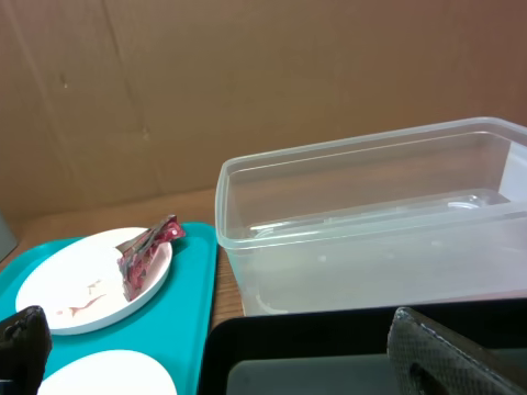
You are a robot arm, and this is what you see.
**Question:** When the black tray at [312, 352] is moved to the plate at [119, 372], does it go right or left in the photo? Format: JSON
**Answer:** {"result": "left"}

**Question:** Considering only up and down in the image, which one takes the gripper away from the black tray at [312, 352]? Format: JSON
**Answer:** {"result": "up"}

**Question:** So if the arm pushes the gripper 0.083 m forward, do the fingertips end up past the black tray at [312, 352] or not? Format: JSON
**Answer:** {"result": false}

